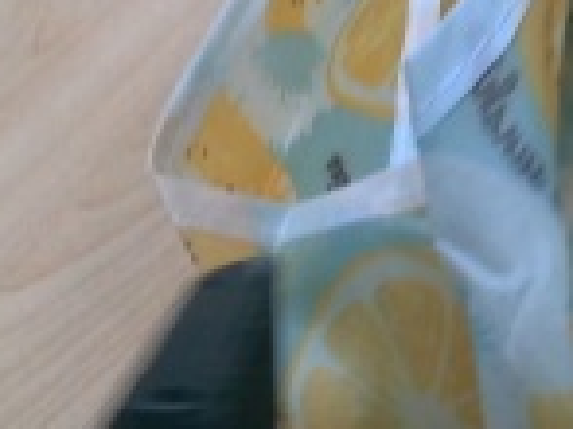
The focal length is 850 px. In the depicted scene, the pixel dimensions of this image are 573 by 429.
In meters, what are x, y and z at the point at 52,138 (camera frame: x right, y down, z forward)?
(-0.063, -0.020, 0.241)

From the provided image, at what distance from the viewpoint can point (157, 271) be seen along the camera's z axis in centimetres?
21.3

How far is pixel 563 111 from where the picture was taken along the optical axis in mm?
197

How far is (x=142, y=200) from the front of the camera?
22.4cm

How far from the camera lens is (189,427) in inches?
2.90

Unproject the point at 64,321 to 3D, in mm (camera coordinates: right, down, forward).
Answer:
(-54, 27, 215)

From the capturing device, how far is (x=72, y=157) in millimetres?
236

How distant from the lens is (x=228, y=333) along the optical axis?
87 mm

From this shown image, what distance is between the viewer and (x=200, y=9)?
0.805 feet

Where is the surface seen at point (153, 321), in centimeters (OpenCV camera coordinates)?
(-3.1, 2.6, 20.8)

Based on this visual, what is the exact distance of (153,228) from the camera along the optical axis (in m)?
0.22

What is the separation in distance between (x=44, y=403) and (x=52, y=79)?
9.4 cm

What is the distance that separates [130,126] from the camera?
0.771 ft
